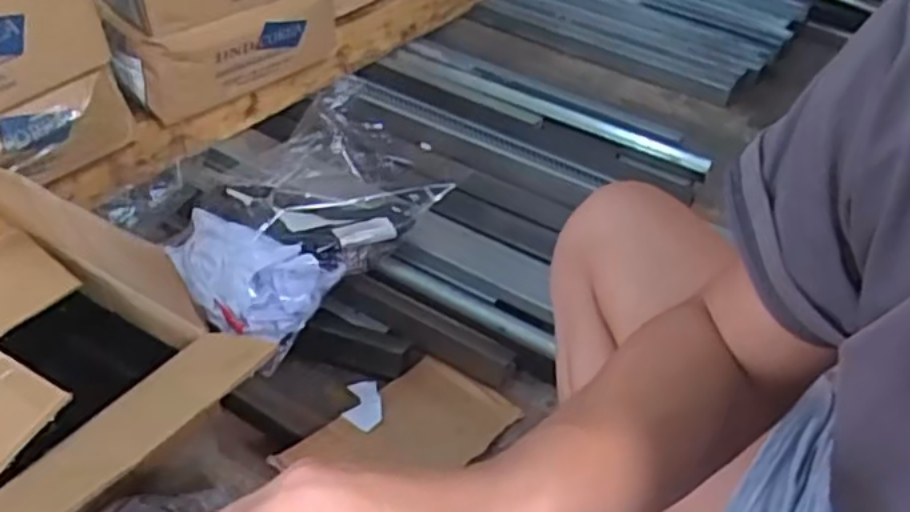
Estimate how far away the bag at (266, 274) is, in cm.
94.7
